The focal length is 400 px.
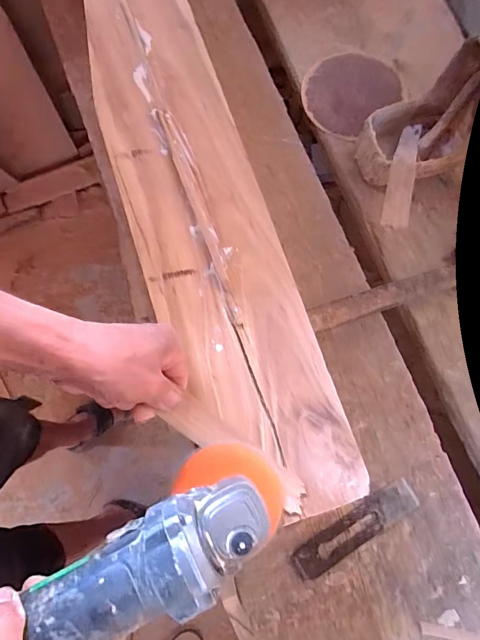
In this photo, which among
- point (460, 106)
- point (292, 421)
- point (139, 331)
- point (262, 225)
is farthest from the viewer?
point (460, 106)

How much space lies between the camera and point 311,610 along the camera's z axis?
0.482 m

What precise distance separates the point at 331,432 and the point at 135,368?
0.197 metres

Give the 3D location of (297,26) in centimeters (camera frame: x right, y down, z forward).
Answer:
(11.8, -60.0, 81.5)

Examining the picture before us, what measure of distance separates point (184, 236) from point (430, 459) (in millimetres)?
424

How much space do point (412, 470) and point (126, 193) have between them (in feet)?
1.610

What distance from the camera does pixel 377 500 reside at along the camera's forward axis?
50.7 centimetres

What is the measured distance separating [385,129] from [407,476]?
0.504 m

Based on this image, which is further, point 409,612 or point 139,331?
point 409,612

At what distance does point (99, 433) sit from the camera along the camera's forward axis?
1135 mm

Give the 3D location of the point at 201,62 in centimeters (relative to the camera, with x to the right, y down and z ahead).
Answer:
(-4.9, -32.4, 50.2)

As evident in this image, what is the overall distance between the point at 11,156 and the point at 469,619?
166.0 cm

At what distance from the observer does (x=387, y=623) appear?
18.72 inches

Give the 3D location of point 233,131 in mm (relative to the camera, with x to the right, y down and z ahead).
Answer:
(-8, -223, 472)

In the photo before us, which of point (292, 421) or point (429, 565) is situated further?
point (429, 565)

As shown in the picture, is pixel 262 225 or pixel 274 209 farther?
pixel 274 209

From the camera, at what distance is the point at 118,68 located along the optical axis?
49.5cm

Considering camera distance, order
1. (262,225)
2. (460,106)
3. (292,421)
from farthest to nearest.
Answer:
1. (460,106)
2. (262,225)
3. (292,421)

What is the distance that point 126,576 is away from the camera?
260 mm

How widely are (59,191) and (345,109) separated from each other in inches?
41.55

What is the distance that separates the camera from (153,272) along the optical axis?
422mm

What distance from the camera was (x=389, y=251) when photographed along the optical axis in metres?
0.606

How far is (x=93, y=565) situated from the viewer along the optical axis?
271mm
